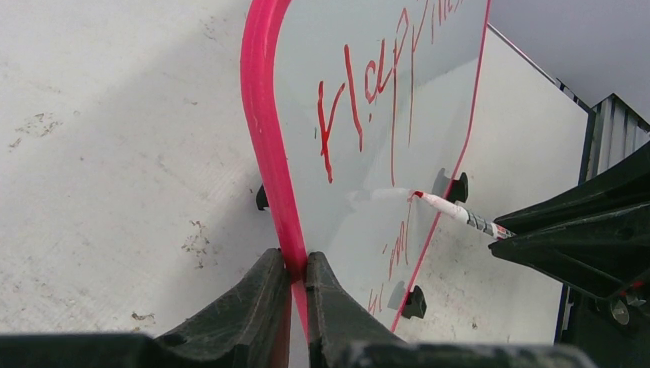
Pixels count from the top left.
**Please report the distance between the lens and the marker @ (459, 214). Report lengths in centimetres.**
29.6 cm

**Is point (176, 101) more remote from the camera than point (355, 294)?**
yes

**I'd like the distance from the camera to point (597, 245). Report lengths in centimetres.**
26.4 cm

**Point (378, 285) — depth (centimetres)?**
24.6 cm

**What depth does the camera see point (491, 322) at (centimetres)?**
41.5 cm

